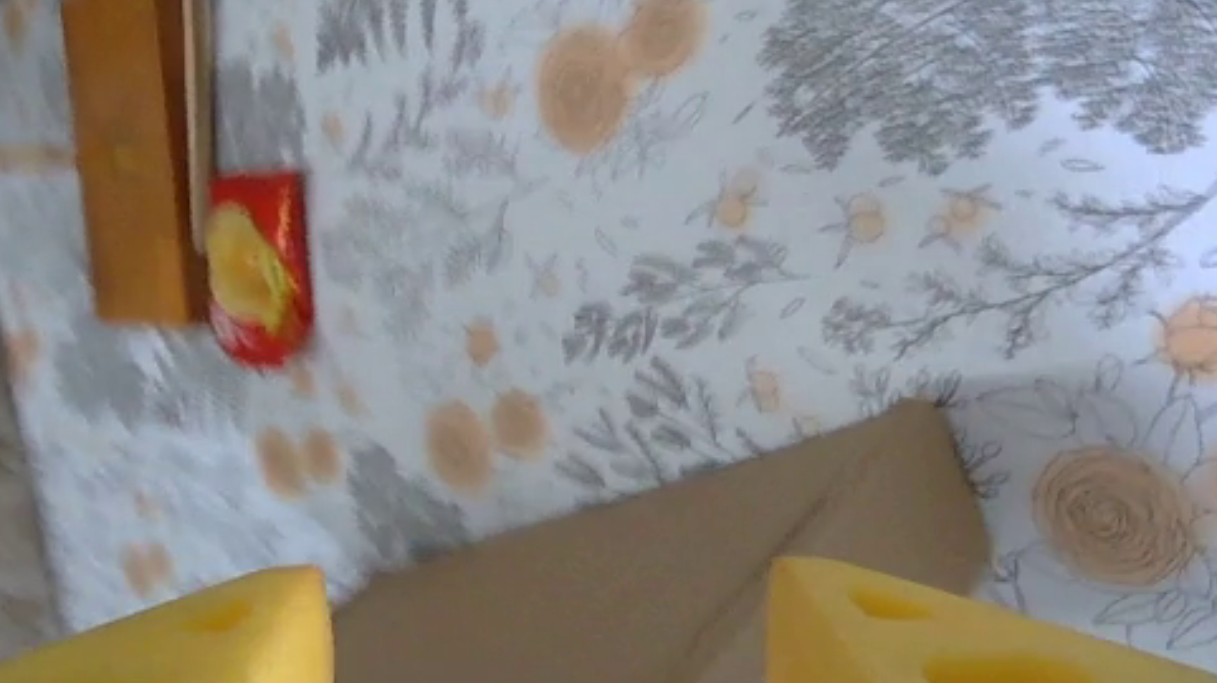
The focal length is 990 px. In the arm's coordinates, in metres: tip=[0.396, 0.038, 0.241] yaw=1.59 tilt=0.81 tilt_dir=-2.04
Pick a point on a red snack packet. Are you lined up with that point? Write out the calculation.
Red snack packet: at (261, 299)
Going straight down, the gripper lands at: (1124, 299)
Gap right in the picture: about -0.392 m
Gap up in the picture: about -0.035 m
Picture right, in the arm's axes = (cos(yaw), sin(yaw)) = (cos(1.59), sin(1.59)) = (-0.019, 1.000)
Picture up, in the arm's axes = (-sin(yaw), cos(yaw)) = (-1.000, -0.019)
Move = gap right * picture right + gap up * picture up = -0.392 * (-0.019, 1.000) + (-0.035) * (-1.000, -0.019) = (0.042, -0.391) m
New position = tip + move = (0.396, 0.038) + (0.042, -0.391) = (0.438, -0.353) m
Distance to move = sqrt(0.042^2 + (-0.391)^2) = 0.393 m
Lined up (within 0.02 m)? 0.393 >= 0.02, so no
